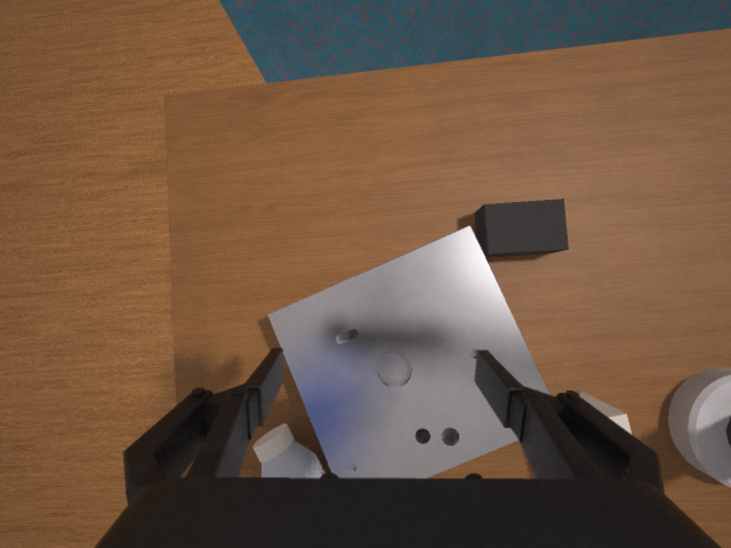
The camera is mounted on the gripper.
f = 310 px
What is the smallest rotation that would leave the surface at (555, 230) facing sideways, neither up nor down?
90°
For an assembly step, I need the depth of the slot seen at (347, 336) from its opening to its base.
1.3 cm
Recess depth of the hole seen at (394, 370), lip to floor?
0.5 cm
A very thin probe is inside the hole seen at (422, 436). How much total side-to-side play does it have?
1.2 cm
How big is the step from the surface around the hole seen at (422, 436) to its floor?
2.1 cm
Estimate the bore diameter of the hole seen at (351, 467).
0.7 cm
